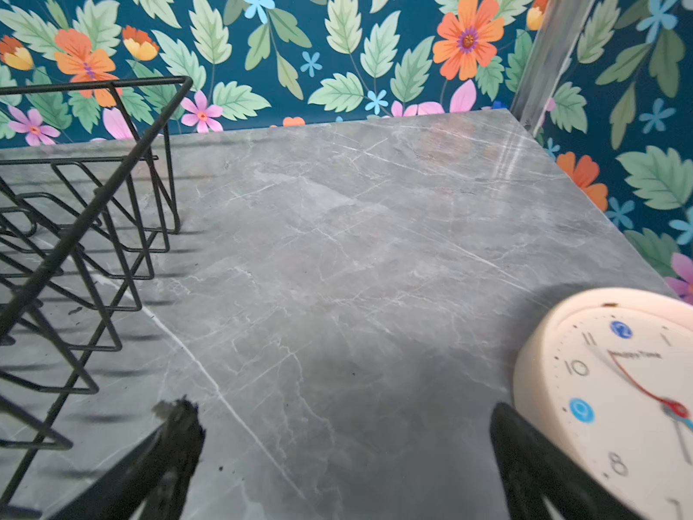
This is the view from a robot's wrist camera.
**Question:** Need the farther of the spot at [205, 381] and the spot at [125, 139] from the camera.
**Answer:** the spot at [125, 139]

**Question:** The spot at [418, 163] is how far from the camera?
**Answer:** 32.7 cm

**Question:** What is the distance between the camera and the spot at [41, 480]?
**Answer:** 15.8 cm

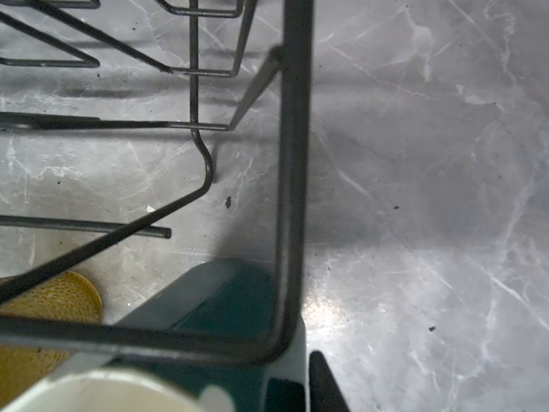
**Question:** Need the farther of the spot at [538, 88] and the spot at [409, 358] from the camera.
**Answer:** the spot at [409, 358]

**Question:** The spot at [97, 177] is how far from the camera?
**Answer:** 17.5 cm

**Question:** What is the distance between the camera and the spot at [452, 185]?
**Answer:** 15.0 cm

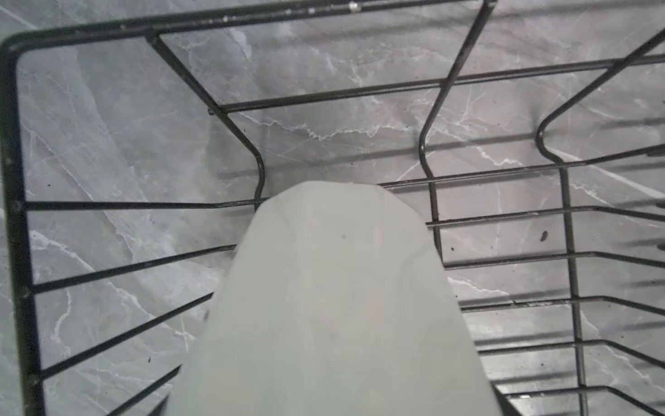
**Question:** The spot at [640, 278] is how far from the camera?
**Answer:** 20.0 cm

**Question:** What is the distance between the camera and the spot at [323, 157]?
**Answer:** 21.2 cm

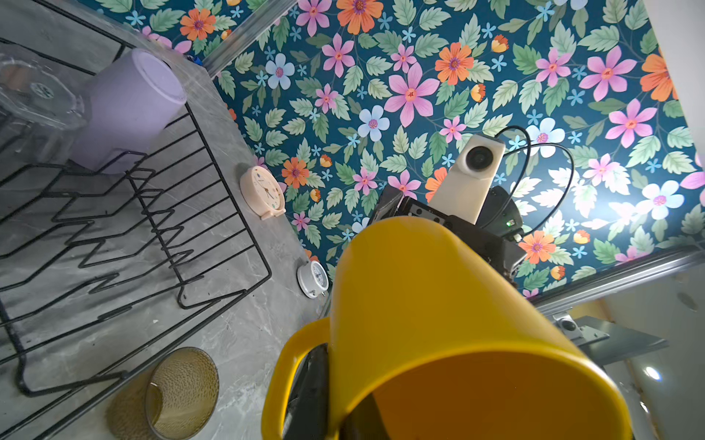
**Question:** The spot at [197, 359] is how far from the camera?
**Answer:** 26.4 cm

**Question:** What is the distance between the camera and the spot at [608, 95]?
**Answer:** 57.4 cm

